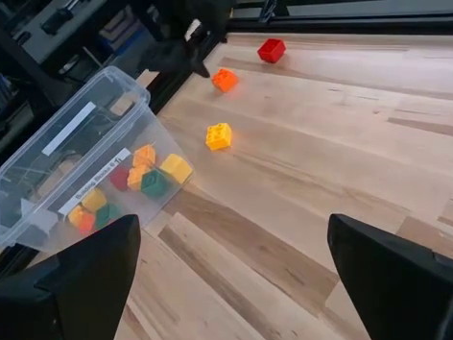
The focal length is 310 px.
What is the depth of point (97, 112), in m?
0.503
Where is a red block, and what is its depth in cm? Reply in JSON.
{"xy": [272, 51], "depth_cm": 50.2}
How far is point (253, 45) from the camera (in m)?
0.582
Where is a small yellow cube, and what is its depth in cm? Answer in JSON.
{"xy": [176, 167], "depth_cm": 43.8}
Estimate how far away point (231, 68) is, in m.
0.577
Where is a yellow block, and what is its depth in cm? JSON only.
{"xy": [137, 171], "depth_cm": 39.4}
